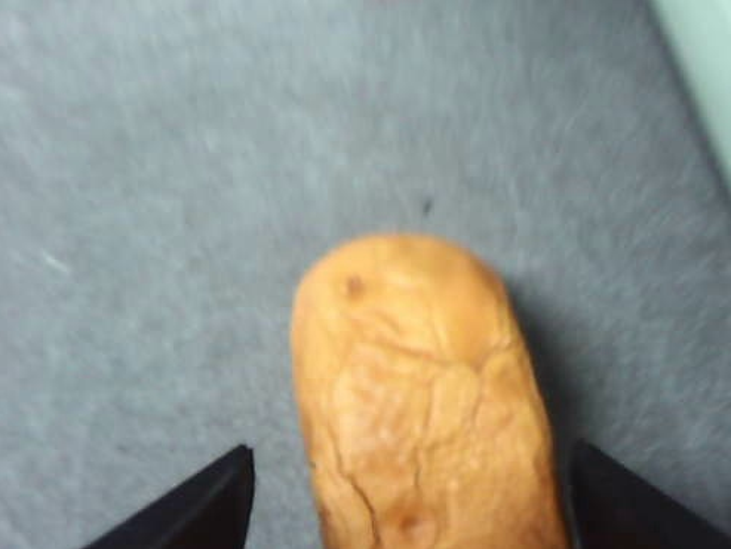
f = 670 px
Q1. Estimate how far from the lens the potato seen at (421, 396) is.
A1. 0.114 meters

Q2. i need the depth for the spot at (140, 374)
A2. 0.177 meters

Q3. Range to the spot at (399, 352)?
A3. 0.117 meters

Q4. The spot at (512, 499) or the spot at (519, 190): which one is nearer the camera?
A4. The spot at (512, 499)

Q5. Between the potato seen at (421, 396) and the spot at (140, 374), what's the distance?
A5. 0.093 meters

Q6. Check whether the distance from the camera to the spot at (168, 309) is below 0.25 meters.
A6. Yep

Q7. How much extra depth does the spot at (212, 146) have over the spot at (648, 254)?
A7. 0.026 meters

